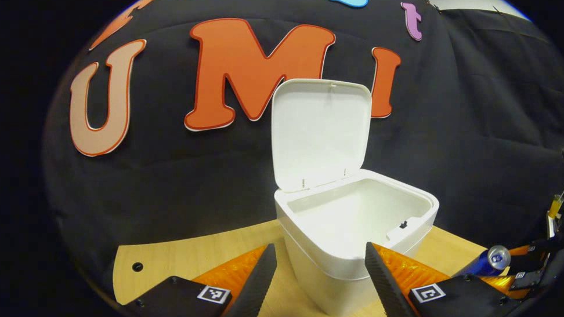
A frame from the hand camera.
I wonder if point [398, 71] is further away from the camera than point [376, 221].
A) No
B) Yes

B) Yes

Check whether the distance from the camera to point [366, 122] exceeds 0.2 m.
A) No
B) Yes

B) Yes

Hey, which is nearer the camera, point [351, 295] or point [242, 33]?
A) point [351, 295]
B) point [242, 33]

A) point [351, 295]

